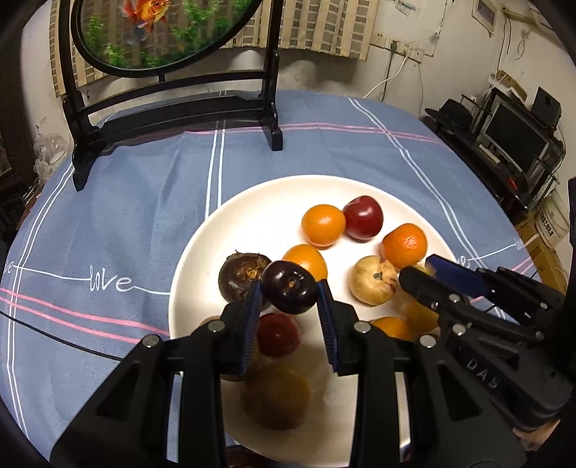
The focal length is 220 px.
I'm trying to figure out how much farther back point (471, 168) is than point (347, 261). Any idea?
(a) 31 centimetres
(b) 55 centimetres
Answer: (b)
Which has the lower depth value, point (341, 57) or point (166, 76)?
(a) point (166, 76)
(b) point (341, 57)
Answer: (a)
Report the depth value at point (231, 274).
(a) 15 centimetres
(b) 7 centimetres
Answer: (a)
Looking at this photo, what's the depth of point (301, 255)?
(a) 108 centimetres
(b) 30 centimetres
(c) 16 centimetres
(d) 57 centimetres
Answer: (c)
From the camera, how far is point (210, 232)?
(a) 17 centimetres
(b) 4 centimetres
(c) 2 centimetres
(d) 9 centimetres
Answer: (a)
